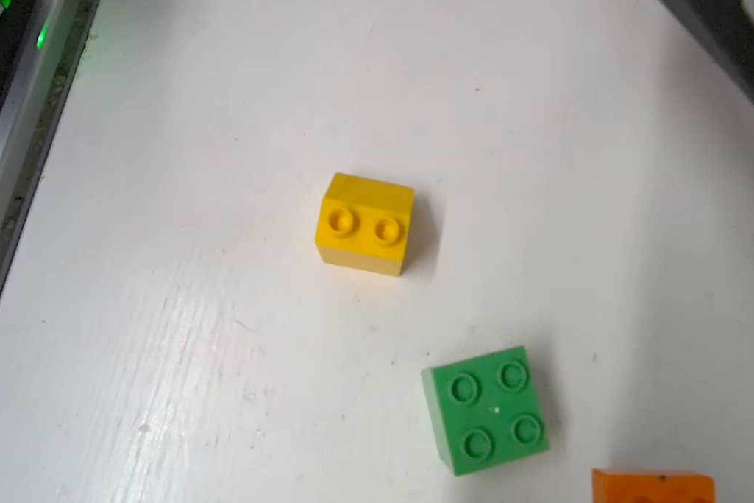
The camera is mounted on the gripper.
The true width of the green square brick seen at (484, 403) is 1.3 in.
